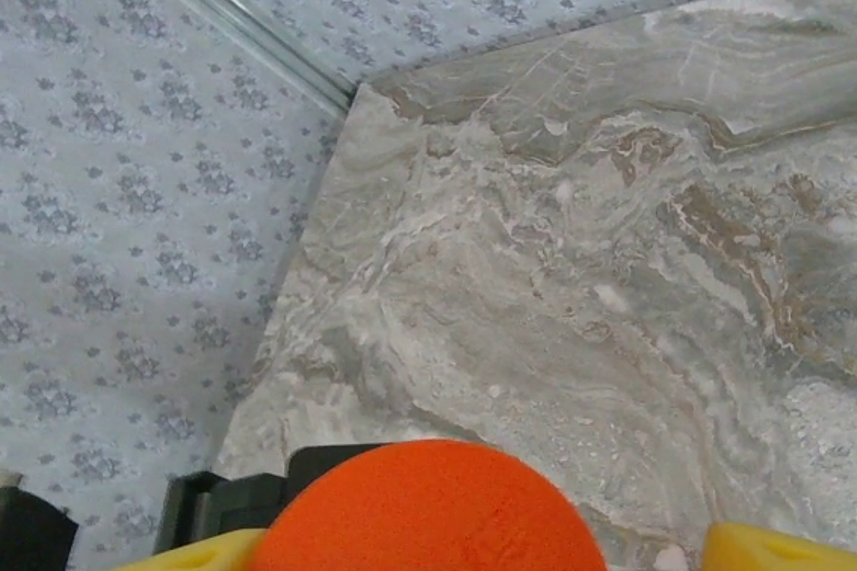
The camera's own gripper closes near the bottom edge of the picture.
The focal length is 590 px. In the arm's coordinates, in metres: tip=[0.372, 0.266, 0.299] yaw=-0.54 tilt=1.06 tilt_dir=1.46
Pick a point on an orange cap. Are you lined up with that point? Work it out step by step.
Orange cap: at (431, 570)
Where the gripper would land if lowered straight down: (492, 556)
Error right in the image ≈ 0.007 m, ignoring height (the point only appears left of the landing spot because of the viewpoint)
Error up in the image ≈ -0.004 m
Image right, in the arm's axes = (cos(yaw), sin(yaw)) = (cos(-0.54), sin(-0.54)) = (0.858, -0.514)
Image up, in the arm's axes = (-sin(yaw), cos(yaw)) = (0.514, 0.858)
Move = error right × image right + error up × image up = 0.007 × (0.858, -0.514) + (-0.004) × (0.514, 0.858) = (0.004, -0.007) m
Goal = tip + move = (0.372, 0.266) + (0.004, -0.007) = (0.376, 0.259) m
Length of the move = √(0.004² + (-0.007)²) = 0.008 m
Lined up (within 0.02 m)? 0.008 < 0.02, so yes
